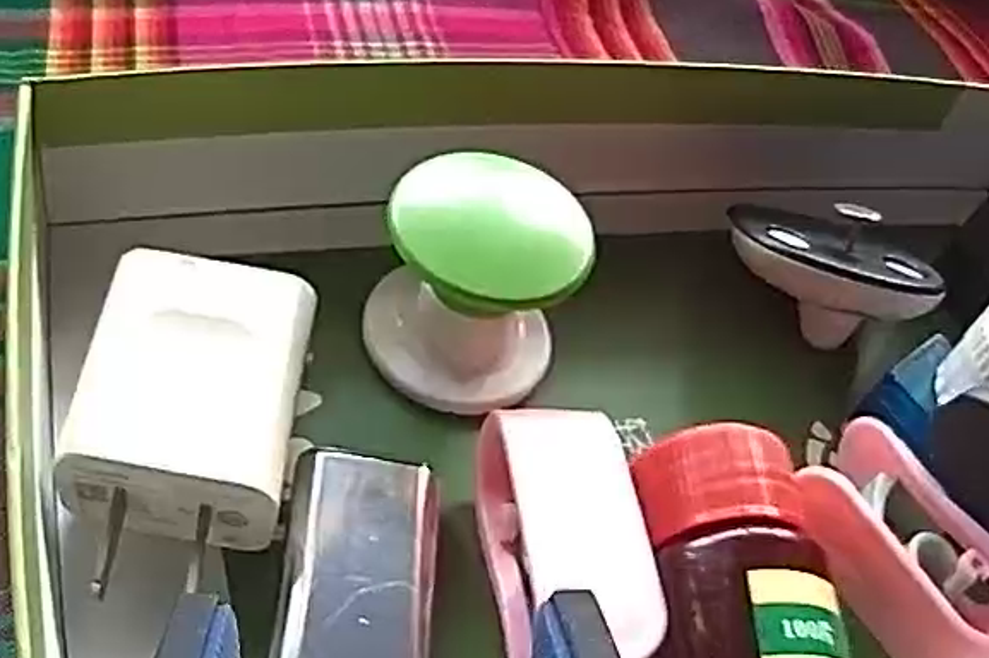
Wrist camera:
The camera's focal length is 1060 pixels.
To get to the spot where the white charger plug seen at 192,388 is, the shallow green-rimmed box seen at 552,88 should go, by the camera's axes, 60 mm left, 55 mm down and 44 mm back.
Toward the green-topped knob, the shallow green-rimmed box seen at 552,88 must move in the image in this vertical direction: down.
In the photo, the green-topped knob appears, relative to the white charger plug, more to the right.
